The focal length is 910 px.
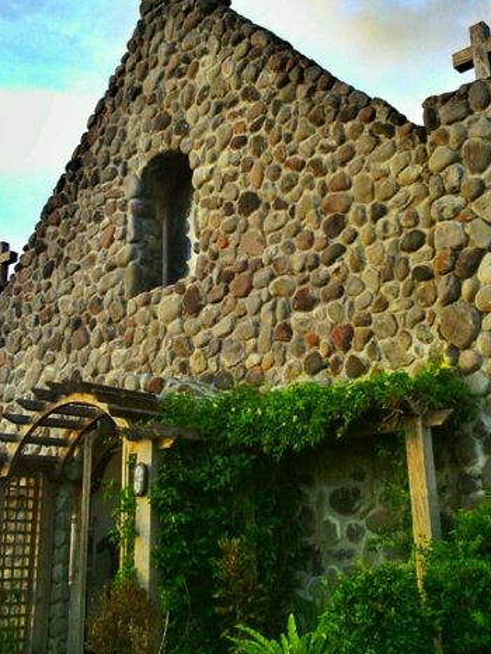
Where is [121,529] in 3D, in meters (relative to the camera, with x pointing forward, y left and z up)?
(8.43, 1.14, -1.86)

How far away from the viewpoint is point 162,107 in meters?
11.9

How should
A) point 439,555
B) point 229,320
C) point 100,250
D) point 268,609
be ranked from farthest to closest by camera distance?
point 100,250 → point 229,320 → point 268,609 → point 439,555

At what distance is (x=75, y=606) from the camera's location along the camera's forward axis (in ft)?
34.7

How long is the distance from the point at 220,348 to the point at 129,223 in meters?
2.61

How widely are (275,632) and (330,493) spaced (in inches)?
54.0

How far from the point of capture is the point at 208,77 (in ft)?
36.9

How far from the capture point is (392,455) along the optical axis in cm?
820

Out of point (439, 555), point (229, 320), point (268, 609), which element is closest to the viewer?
point (439, 555)

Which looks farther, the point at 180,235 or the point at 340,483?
the point at 180,235

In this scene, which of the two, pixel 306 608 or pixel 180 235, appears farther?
pixel 180 235

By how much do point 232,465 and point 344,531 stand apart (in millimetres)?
1201

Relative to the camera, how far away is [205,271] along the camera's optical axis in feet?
34.8

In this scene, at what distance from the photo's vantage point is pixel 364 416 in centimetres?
798

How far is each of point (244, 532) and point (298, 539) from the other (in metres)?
0.56

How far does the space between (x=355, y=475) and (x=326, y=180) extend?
309 centimetres

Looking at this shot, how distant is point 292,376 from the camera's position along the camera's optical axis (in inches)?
367

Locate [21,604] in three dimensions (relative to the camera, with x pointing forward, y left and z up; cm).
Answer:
(1093, 265, -328)

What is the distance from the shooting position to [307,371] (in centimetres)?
919

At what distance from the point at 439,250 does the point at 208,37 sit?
4.89 metres

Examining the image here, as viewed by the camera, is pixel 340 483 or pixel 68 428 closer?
pixel 340 483

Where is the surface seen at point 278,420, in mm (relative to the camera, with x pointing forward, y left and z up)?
(8267, -299, -843)

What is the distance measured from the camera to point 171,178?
1203cm
